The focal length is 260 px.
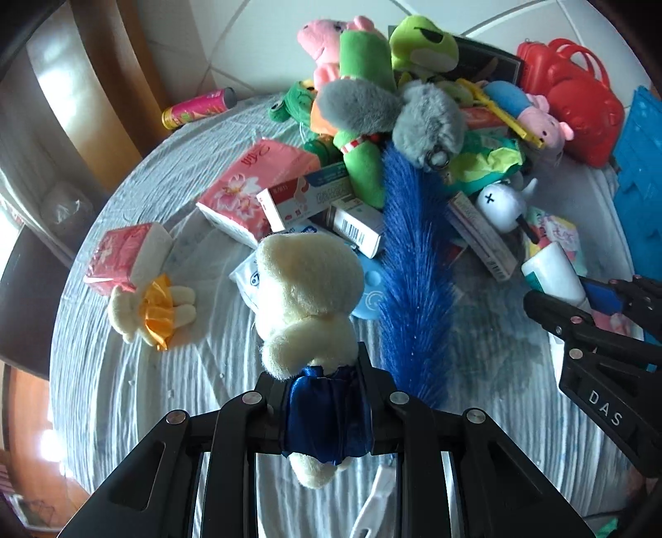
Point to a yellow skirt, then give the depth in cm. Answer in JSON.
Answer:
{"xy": [151, 308], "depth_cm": 21.4}

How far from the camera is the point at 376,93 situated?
0.181 meters

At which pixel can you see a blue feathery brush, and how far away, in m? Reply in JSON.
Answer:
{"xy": [414, 269], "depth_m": 0.182}

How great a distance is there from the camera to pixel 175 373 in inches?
8.31

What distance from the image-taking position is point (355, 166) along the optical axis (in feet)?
0.755

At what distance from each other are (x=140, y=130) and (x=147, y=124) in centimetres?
3.3

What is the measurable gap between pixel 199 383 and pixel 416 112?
12.40 inches

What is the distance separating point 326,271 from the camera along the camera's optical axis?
9.4 cm

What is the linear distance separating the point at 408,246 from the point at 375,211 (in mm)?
60

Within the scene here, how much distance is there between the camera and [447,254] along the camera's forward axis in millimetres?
192

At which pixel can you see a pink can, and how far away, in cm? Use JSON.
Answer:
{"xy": [199, 108], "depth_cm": 45.3}

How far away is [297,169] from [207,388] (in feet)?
0.753

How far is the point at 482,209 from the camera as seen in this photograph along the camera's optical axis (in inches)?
8.53

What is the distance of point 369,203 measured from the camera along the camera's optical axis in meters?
0.239

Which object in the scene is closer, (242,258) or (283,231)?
(283,231)

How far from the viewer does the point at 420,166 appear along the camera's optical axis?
0.692 feet

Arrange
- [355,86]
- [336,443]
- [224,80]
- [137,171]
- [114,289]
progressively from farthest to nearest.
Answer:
1. [224,80]
2. [137,171]
3. [114,289]
4. [355,86]
5. [336,443]

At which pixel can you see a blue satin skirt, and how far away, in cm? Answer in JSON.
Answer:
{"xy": [324, 418], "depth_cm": 8.1}

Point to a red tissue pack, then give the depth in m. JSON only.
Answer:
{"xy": [124, 259], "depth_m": 0.222}

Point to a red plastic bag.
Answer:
(579, 99)

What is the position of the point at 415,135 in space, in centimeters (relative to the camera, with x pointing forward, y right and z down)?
(18.8, 7.8, -13.0)

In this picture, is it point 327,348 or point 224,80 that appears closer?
point 327,348

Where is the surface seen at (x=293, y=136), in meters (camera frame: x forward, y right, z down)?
(0.377, -0.055, -0.246)
